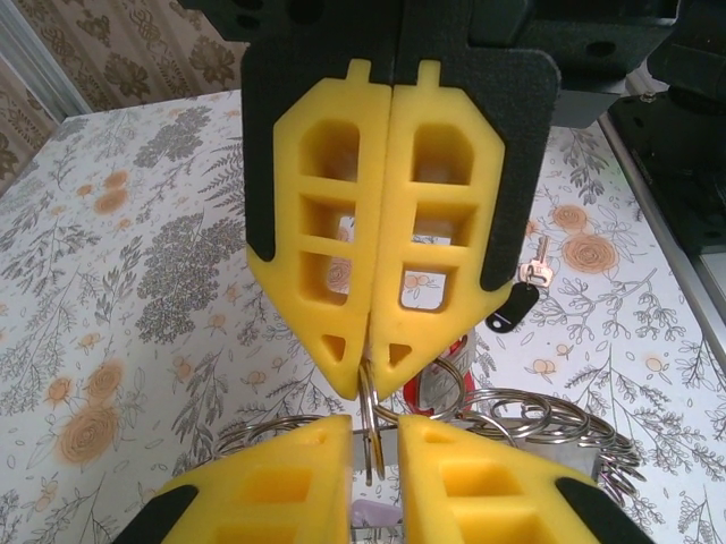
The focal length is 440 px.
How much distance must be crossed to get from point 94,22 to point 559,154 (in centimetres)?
63.9

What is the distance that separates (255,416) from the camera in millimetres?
308

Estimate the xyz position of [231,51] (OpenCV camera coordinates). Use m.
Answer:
(-0.195, -0.320, 0.634)

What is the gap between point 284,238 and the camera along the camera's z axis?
0.09m

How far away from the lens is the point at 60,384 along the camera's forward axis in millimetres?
355

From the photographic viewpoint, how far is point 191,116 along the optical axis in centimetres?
59.6

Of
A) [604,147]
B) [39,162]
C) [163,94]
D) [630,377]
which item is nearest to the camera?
[630,377]

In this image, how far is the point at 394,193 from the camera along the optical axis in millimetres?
79

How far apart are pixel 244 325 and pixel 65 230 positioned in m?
0.28

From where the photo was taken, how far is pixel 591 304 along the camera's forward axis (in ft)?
1.03

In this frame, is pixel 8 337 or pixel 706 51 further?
pixel 8 337

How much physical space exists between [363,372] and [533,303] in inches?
10.25

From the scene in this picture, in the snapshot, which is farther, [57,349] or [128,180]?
[128,180]

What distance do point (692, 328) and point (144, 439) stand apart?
38.5cm

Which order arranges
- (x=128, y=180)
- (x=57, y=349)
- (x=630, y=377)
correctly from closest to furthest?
(x=630, y=377), (x=57, y=349), (x=128, y=180)

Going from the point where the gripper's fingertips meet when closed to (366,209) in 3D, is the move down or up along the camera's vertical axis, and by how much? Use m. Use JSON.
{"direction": "up", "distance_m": 0.046}

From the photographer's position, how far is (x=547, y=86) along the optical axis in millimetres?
71

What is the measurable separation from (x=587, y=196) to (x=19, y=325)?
0.53 m

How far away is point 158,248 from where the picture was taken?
0.44m

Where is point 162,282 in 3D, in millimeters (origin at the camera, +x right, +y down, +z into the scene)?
(-189, 9, 407)

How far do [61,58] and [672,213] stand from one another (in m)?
0.81

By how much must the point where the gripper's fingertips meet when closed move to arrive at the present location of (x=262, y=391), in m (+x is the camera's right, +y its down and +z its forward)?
(-0.077, 0.052, 0.225)

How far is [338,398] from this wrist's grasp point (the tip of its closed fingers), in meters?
0.22

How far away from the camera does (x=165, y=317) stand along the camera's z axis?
0.38 meters

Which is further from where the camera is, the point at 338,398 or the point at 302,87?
the point at 338,398

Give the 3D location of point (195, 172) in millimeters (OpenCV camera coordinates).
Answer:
(-198, -115, 508)

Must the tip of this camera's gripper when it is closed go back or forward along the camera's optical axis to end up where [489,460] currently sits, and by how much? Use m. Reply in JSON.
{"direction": "back", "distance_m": 0.023}
